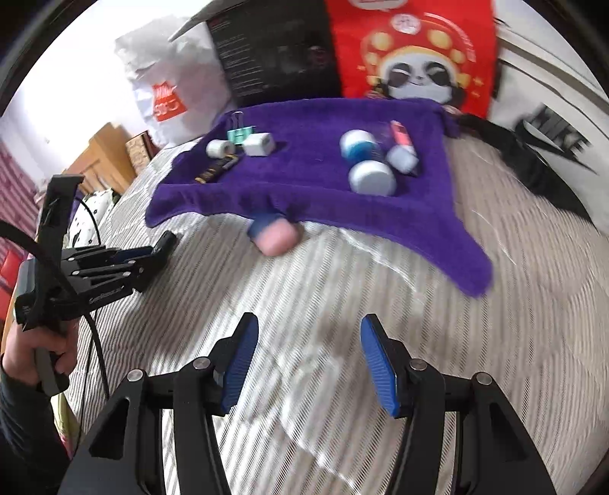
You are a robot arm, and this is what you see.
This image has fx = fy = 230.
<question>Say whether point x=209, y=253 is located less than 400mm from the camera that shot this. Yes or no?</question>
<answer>Yes</answer>
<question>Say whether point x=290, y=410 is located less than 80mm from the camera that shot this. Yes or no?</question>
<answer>No</answer>
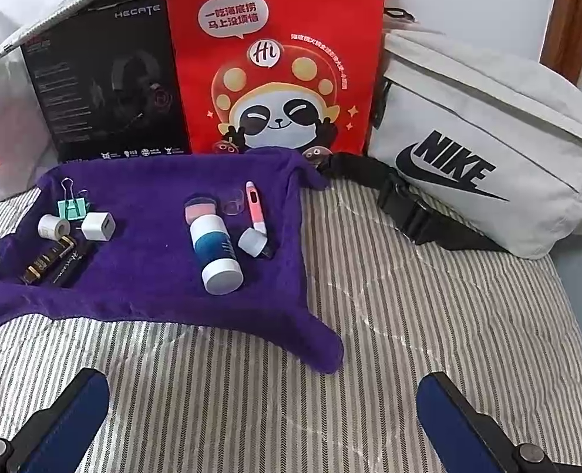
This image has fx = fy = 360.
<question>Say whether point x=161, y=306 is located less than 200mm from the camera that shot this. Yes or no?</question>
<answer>No</answer>
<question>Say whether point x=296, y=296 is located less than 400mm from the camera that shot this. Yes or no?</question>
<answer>Yes</answer>
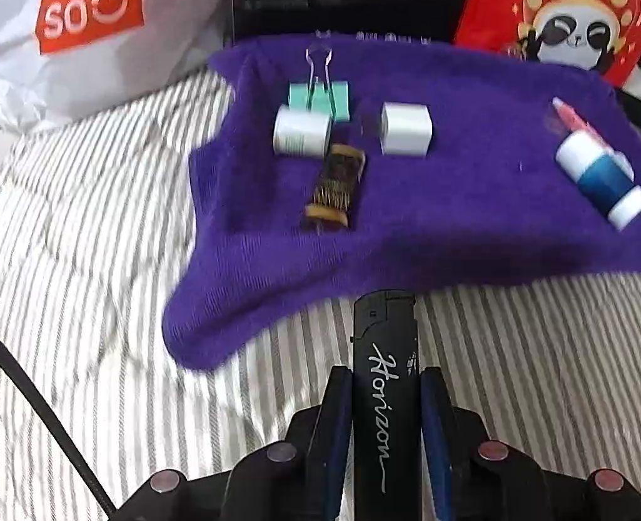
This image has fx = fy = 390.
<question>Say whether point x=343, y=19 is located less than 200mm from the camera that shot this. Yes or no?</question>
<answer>No</answer>
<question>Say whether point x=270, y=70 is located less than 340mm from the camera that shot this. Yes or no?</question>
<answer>Yes</answer>
